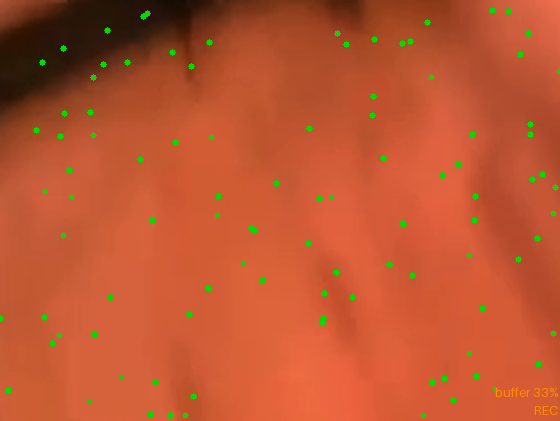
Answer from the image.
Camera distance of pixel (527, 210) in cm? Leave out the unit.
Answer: 48.1
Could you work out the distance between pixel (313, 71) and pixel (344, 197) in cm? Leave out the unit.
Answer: 11.3
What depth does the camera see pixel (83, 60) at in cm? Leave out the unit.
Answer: 66.1
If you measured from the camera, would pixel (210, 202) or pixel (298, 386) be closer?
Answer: pixel (298, 386)
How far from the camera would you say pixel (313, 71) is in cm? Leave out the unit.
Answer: 59.5
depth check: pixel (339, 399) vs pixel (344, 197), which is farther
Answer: pixel (344, 197)
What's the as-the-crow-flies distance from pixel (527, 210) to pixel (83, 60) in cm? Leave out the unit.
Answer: 35.8
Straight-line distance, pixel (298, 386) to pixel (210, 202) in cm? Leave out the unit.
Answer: 14.9
